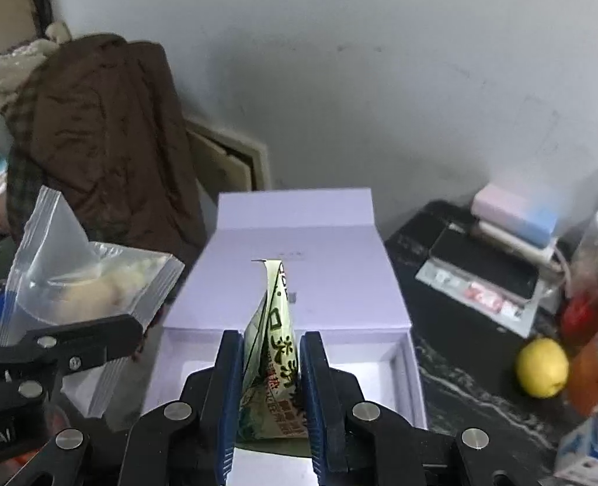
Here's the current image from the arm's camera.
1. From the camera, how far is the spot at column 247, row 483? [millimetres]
246mm
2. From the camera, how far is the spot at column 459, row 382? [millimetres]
307mm
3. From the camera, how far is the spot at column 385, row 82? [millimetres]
495mm
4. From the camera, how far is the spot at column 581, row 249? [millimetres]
342mm
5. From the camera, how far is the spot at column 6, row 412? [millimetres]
60mm
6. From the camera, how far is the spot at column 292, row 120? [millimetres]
701mm
